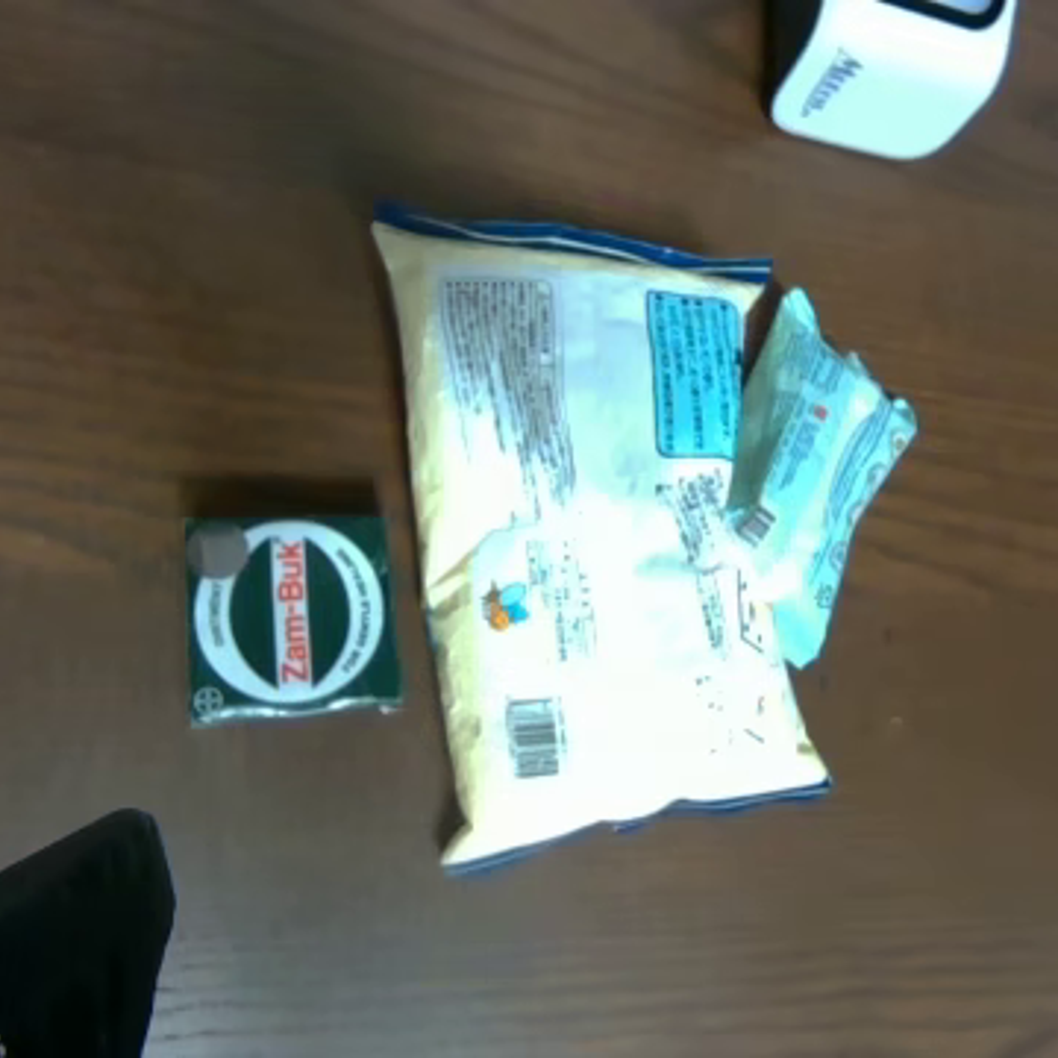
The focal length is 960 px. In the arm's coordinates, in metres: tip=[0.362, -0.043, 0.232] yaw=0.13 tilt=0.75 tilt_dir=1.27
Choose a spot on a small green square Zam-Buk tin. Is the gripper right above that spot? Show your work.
Small green square Zam-Buk tin: at (292, 574)
Going straight down, the gripper lands at: (349, 771)
Offset right in the picture ≈ -0.023 m
Offset up in the picture ≈ 0.060 m
Picture right, in the arm's axes = (cos(yaw), sin(yaw)) = (cos(0.13), sin(0.13)) = (0.992, 0.130)
Picture up, in the arm's axes = (-sin(yaw), cos(yaw)) = (-0.130, 0.992)
Move = offset right * picture right + offset up * picture up = -0.023 * (0.992, 0.130) + 0.060 * (-0.130, 0.992) = (-0.031, 0.057) m
Target = tip + move = (0.362, -0.043) + (-0.031, 0.057) = (0.331, 0.014) m
Distance to move = sqrt((-0.031)^2 + 0.057^2) = 0.065 m
Lined up (within 0.02 m)? 0.065 >= 0.02, so no
